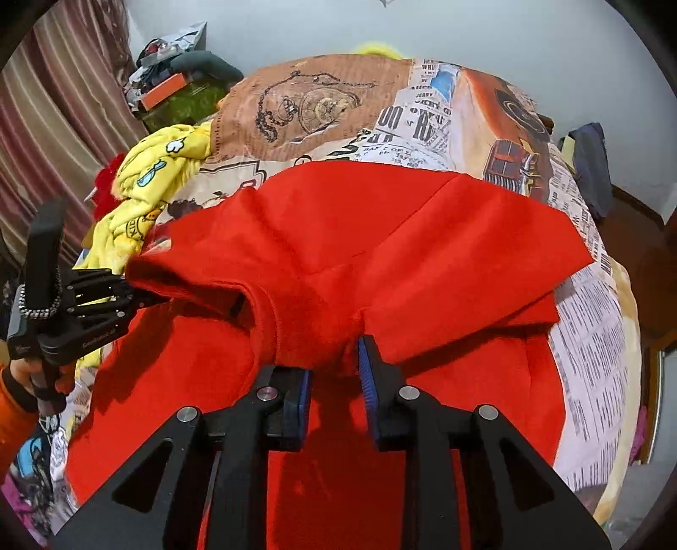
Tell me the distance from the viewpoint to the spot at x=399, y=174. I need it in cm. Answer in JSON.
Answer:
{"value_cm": 21.1}
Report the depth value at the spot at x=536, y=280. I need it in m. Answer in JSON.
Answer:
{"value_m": 0.135}
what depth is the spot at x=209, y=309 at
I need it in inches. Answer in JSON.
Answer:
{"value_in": 8.2}
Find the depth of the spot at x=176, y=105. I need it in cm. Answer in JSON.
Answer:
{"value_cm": 100.1}
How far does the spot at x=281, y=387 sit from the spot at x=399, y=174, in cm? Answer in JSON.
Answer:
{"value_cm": 19.9}
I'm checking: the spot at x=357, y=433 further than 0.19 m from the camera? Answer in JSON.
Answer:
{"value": false}
